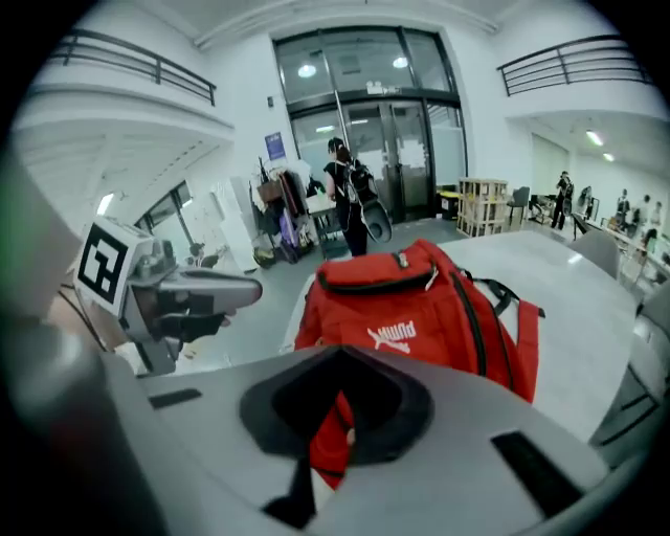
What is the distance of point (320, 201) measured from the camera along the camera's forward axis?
2144 millimetres

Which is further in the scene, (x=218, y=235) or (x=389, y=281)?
(x=218, y=235)

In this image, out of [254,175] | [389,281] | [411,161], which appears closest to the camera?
[389,281]

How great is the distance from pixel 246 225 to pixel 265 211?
1.514ft

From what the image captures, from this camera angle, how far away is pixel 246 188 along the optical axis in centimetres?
234.9

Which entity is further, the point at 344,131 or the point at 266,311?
the point at 344,131

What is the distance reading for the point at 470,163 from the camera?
2380 mm

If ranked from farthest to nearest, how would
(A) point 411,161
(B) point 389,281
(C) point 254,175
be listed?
(A) point 411,161 > (C) point 254,175 > (B) point 389,281

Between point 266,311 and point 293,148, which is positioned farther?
point 293,148

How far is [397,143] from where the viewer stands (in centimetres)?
244.9

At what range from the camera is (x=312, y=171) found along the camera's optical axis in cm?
262.2

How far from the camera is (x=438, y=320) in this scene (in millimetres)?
205

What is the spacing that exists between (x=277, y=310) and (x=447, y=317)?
1.69 meters

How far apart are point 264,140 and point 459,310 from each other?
10.450 ft

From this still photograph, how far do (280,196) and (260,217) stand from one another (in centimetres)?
48.0

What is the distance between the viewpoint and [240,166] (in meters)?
2.19

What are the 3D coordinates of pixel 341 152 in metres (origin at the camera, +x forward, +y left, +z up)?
(1.357, -0.010, 1.130)

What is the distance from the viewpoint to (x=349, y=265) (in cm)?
28.0

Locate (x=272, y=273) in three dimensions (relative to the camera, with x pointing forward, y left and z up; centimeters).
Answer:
(237.1, 107.0, -10.6)

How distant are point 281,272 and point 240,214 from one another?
119.2 centimetres

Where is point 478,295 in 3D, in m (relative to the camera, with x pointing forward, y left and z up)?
(0.207, -0.224, -0.047)

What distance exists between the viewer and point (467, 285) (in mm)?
215

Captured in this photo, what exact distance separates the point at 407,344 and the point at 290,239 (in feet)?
7.97
